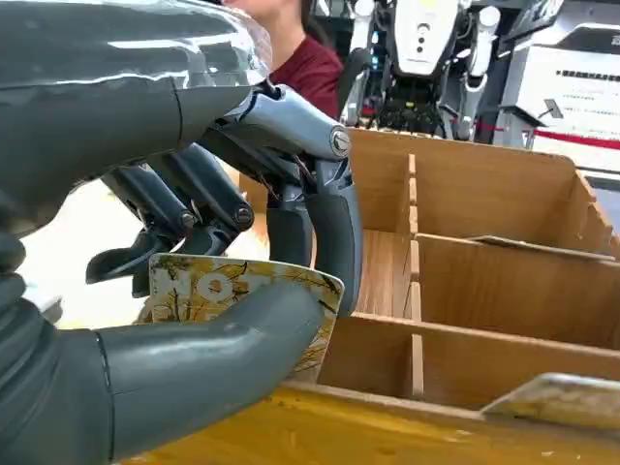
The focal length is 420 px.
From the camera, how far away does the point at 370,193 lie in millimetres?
260

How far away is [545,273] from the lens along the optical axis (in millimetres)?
182

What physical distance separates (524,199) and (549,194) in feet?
0.045

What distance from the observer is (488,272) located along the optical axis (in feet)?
0.618

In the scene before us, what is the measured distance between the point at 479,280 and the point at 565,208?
9.1 centimetres

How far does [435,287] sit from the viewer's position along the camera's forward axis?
0.196 m

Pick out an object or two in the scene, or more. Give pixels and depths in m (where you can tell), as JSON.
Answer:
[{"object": "wooden compartment box", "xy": [499, 194], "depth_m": 0.243}, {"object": "yellow patterned card", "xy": [223, 289]}]

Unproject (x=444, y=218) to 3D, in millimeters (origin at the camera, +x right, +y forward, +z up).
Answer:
(83, 255, 9)

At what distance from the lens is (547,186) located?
236 mm

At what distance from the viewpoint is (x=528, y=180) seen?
0.778 ft

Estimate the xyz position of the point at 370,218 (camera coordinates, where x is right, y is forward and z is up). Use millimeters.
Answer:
(39, 267, 9)

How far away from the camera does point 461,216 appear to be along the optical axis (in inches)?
9.92

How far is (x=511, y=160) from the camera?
0.235m

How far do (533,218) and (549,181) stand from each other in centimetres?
2.3

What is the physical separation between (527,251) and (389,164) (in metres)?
0.099
